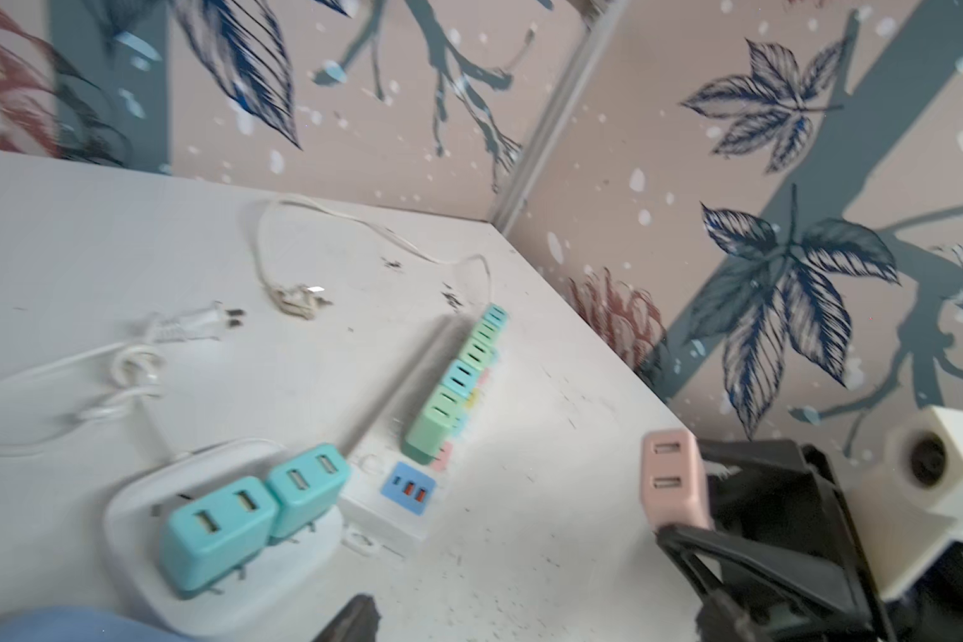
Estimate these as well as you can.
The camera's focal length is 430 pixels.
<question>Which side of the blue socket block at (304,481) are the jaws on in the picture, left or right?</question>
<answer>right</answer>
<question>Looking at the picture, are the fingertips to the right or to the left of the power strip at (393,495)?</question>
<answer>right</answer>
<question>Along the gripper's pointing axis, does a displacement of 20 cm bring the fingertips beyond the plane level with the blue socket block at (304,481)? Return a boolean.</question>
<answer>true</answer>
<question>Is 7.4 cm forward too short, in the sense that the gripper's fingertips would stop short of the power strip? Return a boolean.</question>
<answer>true</answer>
